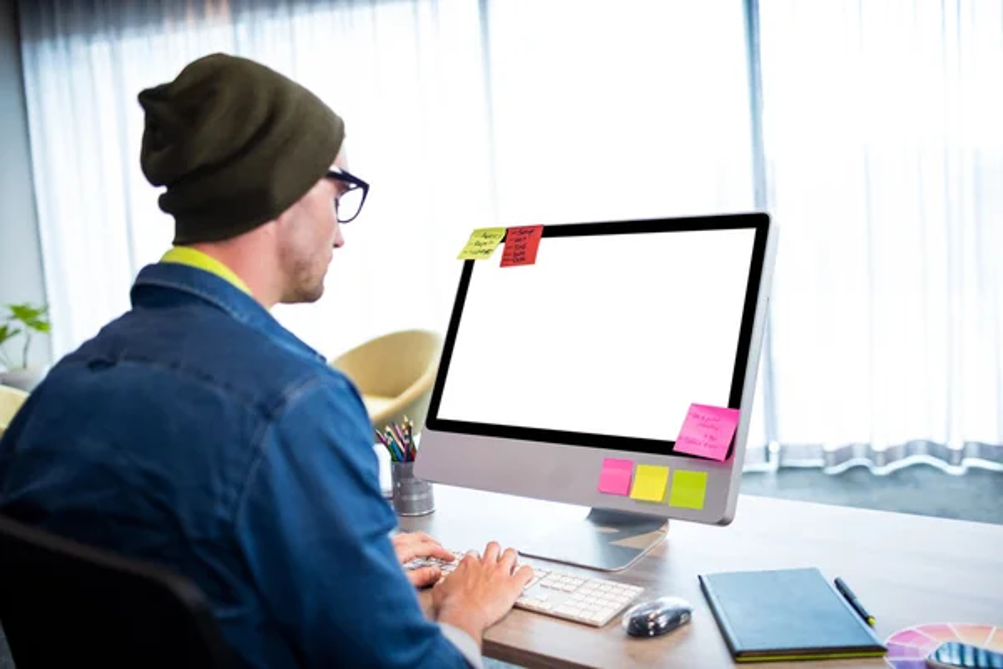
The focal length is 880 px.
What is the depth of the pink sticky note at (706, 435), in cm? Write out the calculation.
Edges: (680, 426), (734, 437)
True span: about 7.4 cm
Apparent span = sqrt((734 - 680)^2 + (437 - 426)^2) = 55 px
Depth = focal length * true span / apparent span = 880 * 7.4 / 55 = 118.4 cm
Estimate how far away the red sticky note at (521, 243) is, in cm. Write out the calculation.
Edges: (500, 266), (543, 226)
True span: about 9.8 cm
Apparent span = sqrt((543 - 500)^2 + (266 - 226)^2) = 59 px
Depth = focal length * true span / apparent span = 880 * 9.8 / 59 = 146.2 cm
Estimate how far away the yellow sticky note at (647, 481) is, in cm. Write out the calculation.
Edges: (653, 465), (646, 501)
True span: about 5.2 cm
Apparent span = sqrt((653 - 646)^2 + (501 - 465)^2) = 37 px
Depth = focal length * true span / apparent span = 880 * 5.2 / 37 = 123.7 cm
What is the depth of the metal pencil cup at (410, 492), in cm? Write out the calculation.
Edges: (412, 462), (412, 516)
True span: about 9.7 cm
Apparent span = 516 - 462 = 54 px
Depth = focal length * true span / apparent span = 880 * 9.7 / 54 = 158.1 cm
